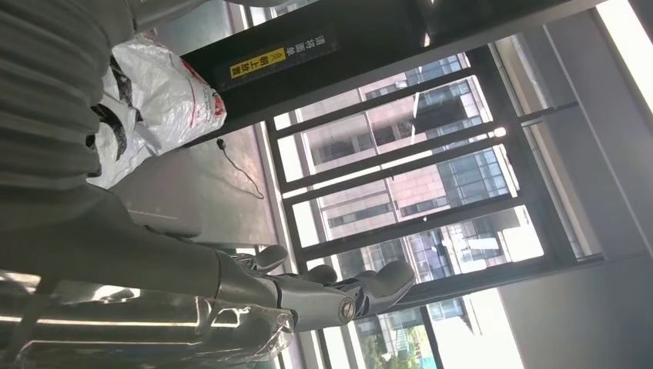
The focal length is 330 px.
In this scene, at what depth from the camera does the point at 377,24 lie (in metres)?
0.446

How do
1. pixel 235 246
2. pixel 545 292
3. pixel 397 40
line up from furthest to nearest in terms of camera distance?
pixel 545 292, pixel 235 246, pixel 397 40

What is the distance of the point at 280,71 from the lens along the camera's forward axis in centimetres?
48.6

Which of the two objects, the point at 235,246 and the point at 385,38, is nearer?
the point at 385,38

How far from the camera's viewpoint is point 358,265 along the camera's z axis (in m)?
2.502

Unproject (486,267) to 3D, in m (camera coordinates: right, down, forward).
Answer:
(1.079, 0.532, 2.213)

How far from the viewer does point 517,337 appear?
2090 mm

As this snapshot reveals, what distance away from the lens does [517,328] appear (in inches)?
82.53

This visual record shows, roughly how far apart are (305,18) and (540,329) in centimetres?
237.5

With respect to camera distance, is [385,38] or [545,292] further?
[545,292]

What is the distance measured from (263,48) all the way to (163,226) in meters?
0.296

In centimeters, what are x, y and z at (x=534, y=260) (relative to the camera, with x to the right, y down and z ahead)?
(135.1, 46.4, 213.0)

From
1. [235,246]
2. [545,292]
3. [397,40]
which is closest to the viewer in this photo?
[397,40]

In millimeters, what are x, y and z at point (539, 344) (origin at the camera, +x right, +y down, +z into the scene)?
(1336, 972, 2048)

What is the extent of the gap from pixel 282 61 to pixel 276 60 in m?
0.012

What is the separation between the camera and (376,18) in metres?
0.447

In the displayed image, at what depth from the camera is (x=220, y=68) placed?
1.688 feet

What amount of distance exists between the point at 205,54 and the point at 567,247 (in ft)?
7.853

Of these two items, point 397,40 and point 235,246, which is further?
point 235,246

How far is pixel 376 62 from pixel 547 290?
2254mm

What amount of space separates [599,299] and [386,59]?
235.9 centimetres

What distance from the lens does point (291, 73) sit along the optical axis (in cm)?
48.0

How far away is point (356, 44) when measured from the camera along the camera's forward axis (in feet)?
1.485
